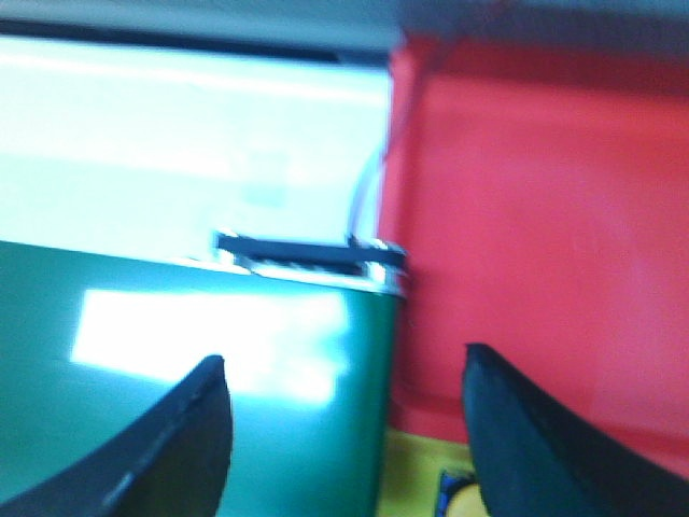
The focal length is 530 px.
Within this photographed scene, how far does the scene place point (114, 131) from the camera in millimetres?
386

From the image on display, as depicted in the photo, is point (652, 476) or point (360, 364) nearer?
point (652, 476)

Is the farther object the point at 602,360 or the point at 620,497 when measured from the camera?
the point at 602,360

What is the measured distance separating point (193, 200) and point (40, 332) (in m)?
0.13

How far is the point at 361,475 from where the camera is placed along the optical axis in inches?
10.39

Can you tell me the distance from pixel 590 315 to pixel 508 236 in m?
0.07

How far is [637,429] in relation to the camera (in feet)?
1.04

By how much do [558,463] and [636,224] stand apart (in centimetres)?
32.5

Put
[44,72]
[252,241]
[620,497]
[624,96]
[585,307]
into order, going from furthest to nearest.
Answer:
[44,72] → [624,96] → [585,307] → [252,241] → [620,497]

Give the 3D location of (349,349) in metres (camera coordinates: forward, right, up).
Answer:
(0.276, 0.004, -0.054)

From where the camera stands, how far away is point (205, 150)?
0.38m

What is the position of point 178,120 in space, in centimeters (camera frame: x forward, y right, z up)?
(38.5, -11.8, 9.1)

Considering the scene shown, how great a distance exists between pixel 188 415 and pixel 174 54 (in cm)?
36.5

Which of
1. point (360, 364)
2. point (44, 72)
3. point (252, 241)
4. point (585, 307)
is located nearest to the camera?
point (360, 364)

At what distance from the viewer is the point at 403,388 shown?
0.33 metres

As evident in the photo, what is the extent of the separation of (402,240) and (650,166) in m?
0.17

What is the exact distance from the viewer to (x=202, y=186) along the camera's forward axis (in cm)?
37.4

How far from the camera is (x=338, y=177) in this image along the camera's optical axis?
0.37 m

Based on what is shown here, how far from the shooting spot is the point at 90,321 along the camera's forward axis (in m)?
0.29

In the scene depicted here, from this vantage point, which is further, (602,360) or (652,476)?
(602,360)

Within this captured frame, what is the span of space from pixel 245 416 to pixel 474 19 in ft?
0.82

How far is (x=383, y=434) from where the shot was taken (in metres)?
0.27

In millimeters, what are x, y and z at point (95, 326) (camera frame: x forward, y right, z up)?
(286, -132, -43)
